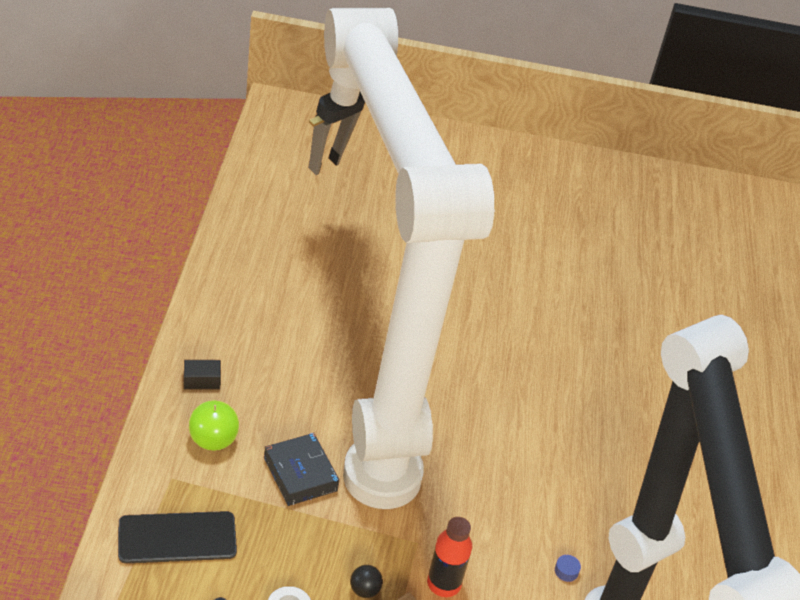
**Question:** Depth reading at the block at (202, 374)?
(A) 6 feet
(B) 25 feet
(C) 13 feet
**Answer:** (A)

